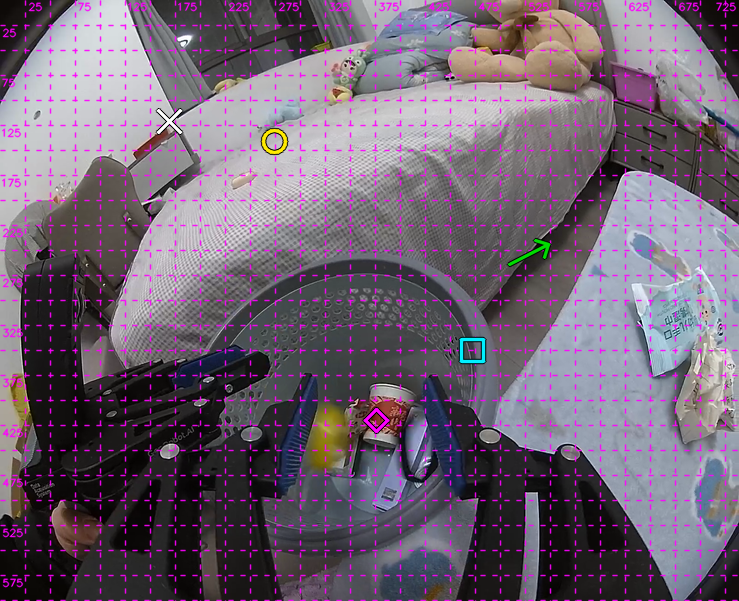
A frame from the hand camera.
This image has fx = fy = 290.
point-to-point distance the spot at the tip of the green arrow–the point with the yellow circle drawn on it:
38.6 inches.
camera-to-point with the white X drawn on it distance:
40.5 inches.
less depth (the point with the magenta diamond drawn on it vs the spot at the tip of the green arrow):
The point with the magenta diamond drawn on it.
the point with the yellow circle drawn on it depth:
30.9 inches.
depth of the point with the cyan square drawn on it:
7.0 inches.
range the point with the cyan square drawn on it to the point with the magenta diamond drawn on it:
9.3 inches.
